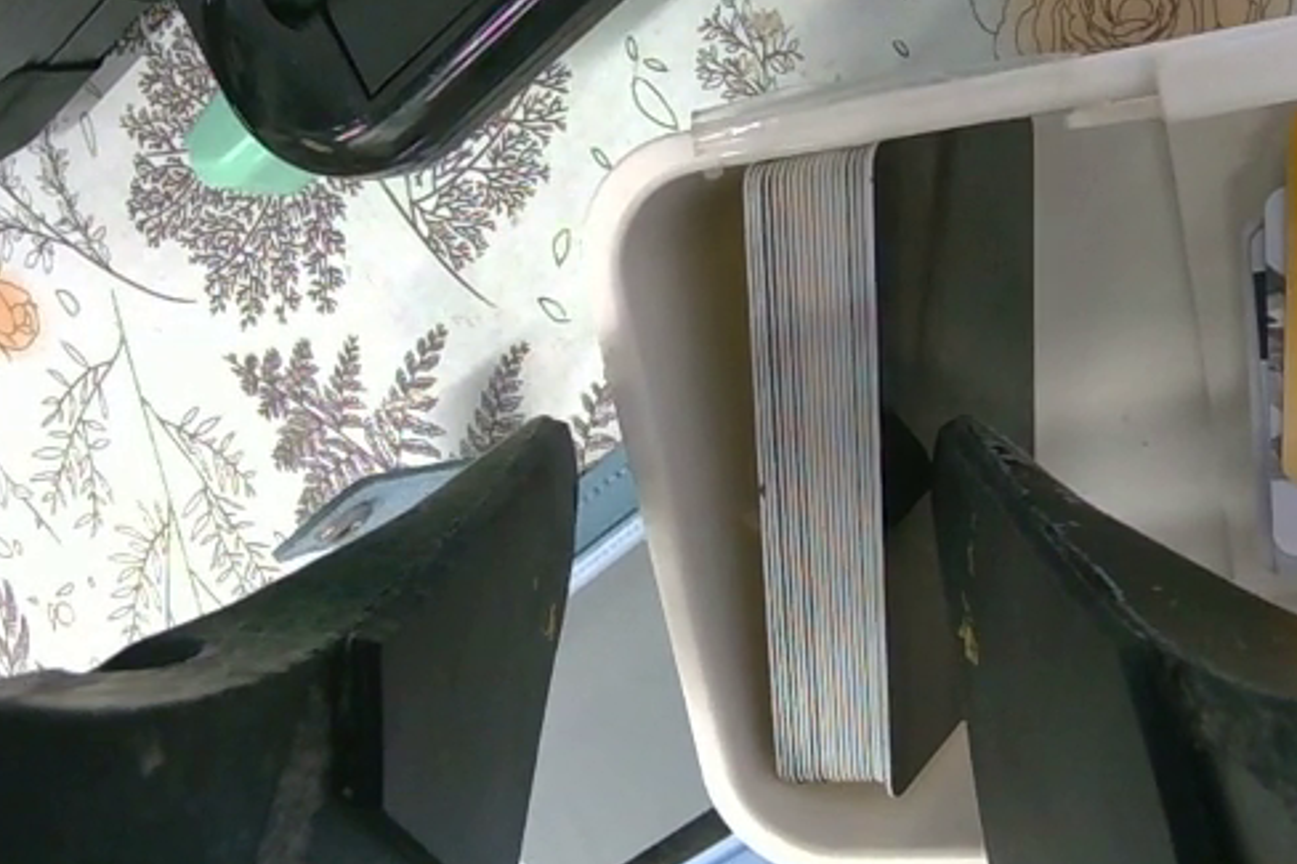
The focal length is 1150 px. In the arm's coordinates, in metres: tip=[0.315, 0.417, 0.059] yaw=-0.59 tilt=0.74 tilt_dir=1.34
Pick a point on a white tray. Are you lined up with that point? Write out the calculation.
White tray: pixel (1173, 453)
Going straight down, the gripper lands at: (751, 436)
Offset right in the picture ~ 0.054 m
Offset up in the picture ~ -0.013 m
Picture right, in the arm's axes = (cos(yaw), sin(yaw)) = (cos(-0.59), sin(-0.59)) = (0.831, -0.556)
Picture up, in the arm's axes = (-sin(yaw), cos(yaw)) = (0.556, 0.831)
Move = offset right * picture right + offset up * picture up = 0.054 * (0.831, -0.556) + (-0.013) * (0.556, 0.831) = (0.038, -0.041) m
Goal = tip + move = (0.315, 0.417) + (0.038, -0.041) = (0.353, 0.376) m
Length of the move = sqrt(0.038**2 + (-0.041)**2) = 0.056 m
Lined up (within 0.02 m)? 0.056 >= 0.02, so no
